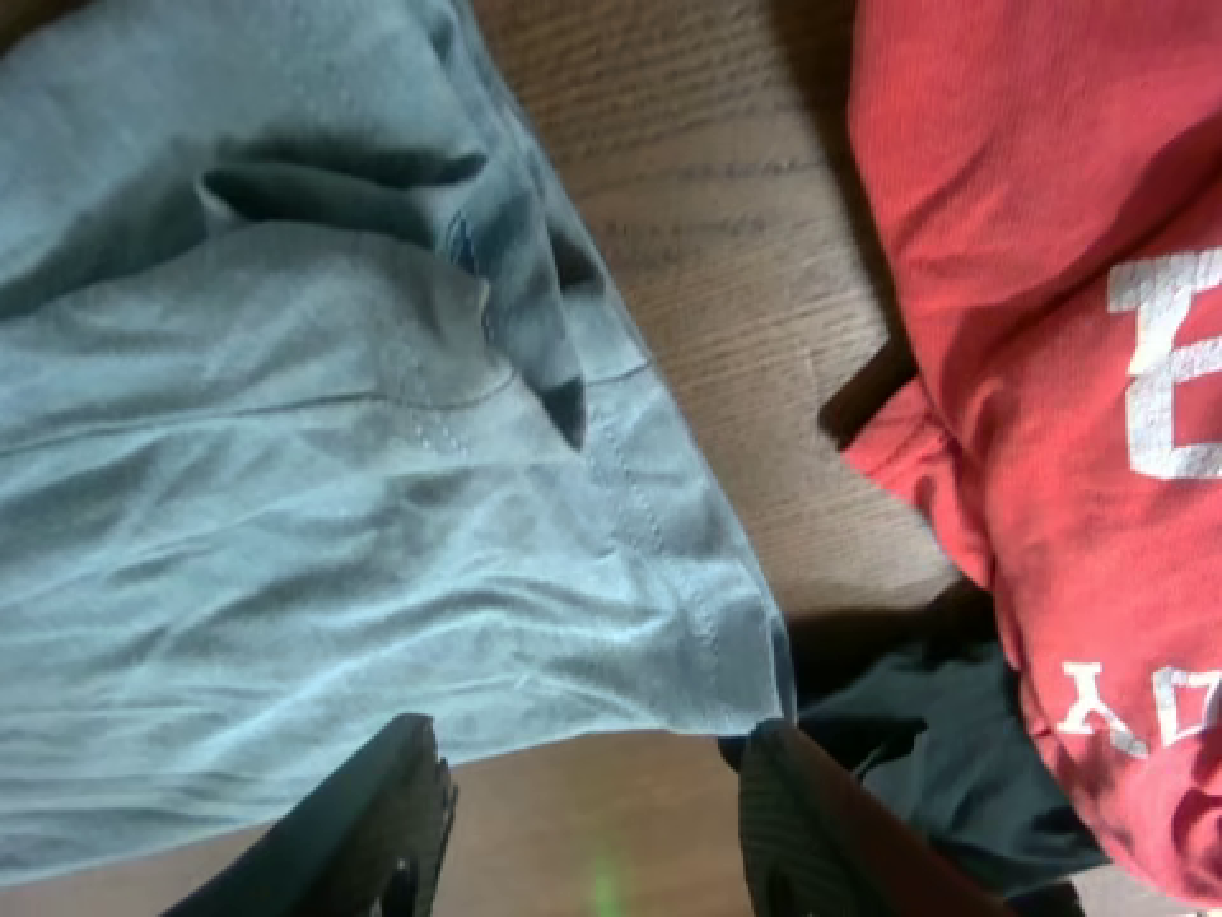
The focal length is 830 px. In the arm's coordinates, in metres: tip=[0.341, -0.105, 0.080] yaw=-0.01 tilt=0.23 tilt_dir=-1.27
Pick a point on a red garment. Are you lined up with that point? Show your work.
Red garment: at (1136, 156)
Going straight down, the gripper lands at: (563, 421)
Error right in the image ≈ 0.084 m
Error up in the image ≈ 0.049 m
Image right, in the arm's axes = (cos(yaw), sin(yaw)) = (cos(-0.01), sin(-0.01)) = (1.000, -0.010)
Image up, in the arm's axes = (-sin(yaw), cos(yaw)) = (0.010, 1.000)
Move = error right × image right + error up × image up = 0.084 × (1.000, -0.010) + 0.049 × (0.010, 1.000) = (0.084, 0.048) m
New position = tip + move = (0.341, -0.105) + (0.084, 0.048) = (0.425, -0.057) m
Distance to move = √(0.084² + 0.048²) = 0.097 m
Lined up (within 0.02 m)? 0.097 ≥ 0.02, so no
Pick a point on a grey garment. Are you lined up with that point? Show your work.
Grey garment: at (164, 215)
Going straight down, the gripper lands at: (563, 421)
Error right in the image ≈ -0.065 m
Error up in the image ≈ 0.034 m
Image right, in the arm's axes = (cos(yaw), sin(yaw)) = (cos(-0.01), sin(-0.01)) = (1.000, -0.010)
Image up, in the arm's axes = (-sin(yaw), cos(yaw)) = (0.010, 1.000)
Move = error right × image right + error up × image up = -0.065 × (1.000, -0.010) + 0.034 × (0.010, 1.000) = (-0.065, 0.035) m
New position = tip + move = (0.341, -0.105) + (-0.065, 0.035) = (0.276, -0.070) m
Distance to move = √((-0.065)² + 0.035²) = 0.074 m
Lined up (within 0.02 m)? 0.074 ≥ 0.02, so no
